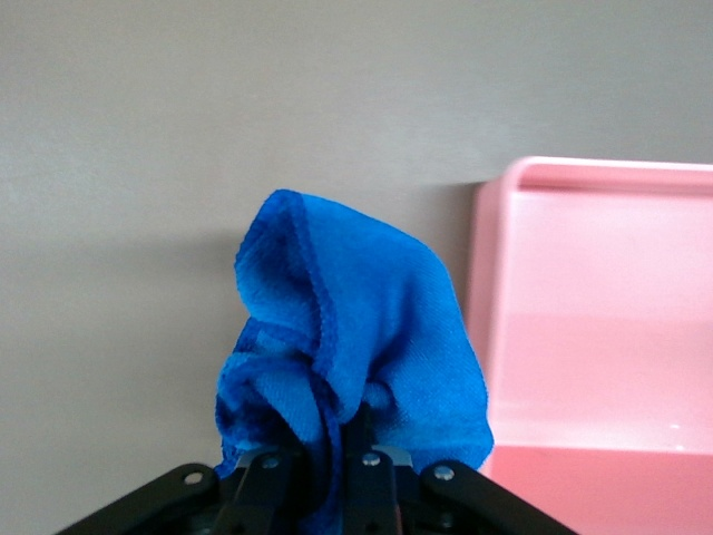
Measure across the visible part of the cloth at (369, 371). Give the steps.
Real size ≈ 9.4 cm
Edges: (233, 351), (484, 389)
Size in pixels = sqrt((484 - 233)^2 + (389 - 351)^2) = 254 px
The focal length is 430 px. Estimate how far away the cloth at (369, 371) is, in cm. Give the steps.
Depth = focal length * real size / size in pixels = 430 * 9.4 / 254 = 15.9 cm
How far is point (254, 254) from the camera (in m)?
0.160
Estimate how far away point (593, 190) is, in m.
0.323
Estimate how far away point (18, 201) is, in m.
0.336
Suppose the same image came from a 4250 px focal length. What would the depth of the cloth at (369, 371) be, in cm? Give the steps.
Depth = focal length * real size / size in pixels = 4250 * 9.4 / 254 = 157.3 cm
